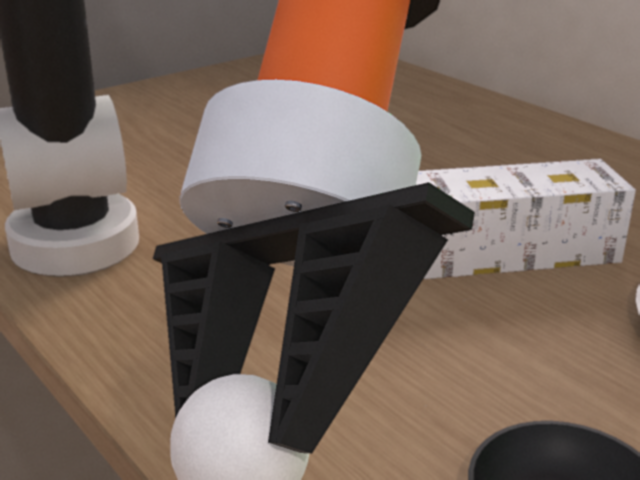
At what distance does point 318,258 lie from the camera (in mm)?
247

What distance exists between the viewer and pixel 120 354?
64.8 centimetres

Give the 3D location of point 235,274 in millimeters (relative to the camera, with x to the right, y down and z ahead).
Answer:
(-27, 11, 280)

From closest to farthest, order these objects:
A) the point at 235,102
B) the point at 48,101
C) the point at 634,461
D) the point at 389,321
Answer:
the point at 389,321 < the point at 235,102 < the point at 634,461 < the point at 48,101

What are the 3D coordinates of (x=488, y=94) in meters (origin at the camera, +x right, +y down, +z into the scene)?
(0.227, -0.196, 1.167)

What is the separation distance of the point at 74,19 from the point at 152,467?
1.132 ft

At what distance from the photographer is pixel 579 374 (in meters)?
0.625

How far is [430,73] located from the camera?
1.249 m

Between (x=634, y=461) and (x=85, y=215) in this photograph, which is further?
(x=85, y=215)

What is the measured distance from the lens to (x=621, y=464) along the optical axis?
0.522m

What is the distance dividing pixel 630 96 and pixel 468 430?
0.637 meters

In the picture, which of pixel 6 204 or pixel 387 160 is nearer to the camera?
pixel 387 160

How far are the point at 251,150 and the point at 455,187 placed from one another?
0.510m

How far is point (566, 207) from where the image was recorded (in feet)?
2.396

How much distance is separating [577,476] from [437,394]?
114 mm

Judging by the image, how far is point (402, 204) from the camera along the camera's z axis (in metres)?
0.222

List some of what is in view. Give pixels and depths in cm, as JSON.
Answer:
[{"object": "box", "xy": [534, 217], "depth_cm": 73.0}]

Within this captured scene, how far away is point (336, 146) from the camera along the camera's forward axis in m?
0.244
